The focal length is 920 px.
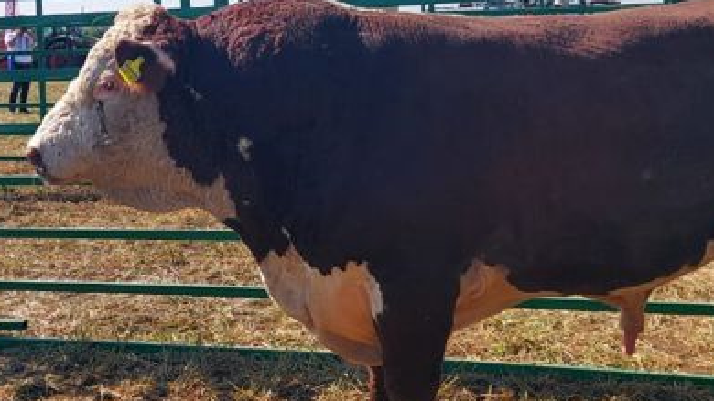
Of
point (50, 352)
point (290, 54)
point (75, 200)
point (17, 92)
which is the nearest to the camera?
point (290, 54)

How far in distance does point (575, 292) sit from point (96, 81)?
191cm

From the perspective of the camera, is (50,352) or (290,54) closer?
(290,54)

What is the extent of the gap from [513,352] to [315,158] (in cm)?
204

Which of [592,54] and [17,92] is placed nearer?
[592,54]

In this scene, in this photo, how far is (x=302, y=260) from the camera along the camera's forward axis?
11.0 feet

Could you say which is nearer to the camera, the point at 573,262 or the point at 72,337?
the point at 573,262

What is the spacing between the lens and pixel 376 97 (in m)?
3.16

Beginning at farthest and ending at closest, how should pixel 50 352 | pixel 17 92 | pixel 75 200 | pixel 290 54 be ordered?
1. pixel 17 92
2. pixel 75 200
3. pixel 50 352
4. pixel 290 54

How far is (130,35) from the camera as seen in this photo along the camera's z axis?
3323 mm

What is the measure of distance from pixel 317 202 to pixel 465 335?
208 cm

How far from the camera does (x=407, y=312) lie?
3.17m

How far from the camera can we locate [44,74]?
6092 millimetres

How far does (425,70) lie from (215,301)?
9.71 feet

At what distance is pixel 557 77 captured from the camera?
10.7ft

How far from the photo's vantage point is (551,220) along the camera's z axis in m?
3.27

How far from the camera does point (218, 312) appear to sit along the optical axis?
553cm

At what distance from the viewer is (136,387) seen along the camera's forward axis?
4.46 metres

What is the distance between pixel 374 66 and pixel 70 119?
1.13 metres

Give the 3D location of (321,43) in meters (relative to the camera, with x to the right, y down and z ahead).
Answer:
(-0.13, -0.56, 3.22)

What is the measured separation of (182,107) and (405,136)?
81cm

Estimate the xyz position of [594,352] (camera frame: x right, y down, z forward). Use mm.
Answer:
(1174, 746, 4710)

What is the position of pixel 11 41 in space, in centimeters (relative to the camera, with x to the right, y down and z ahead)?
(-578, -266, 1512)
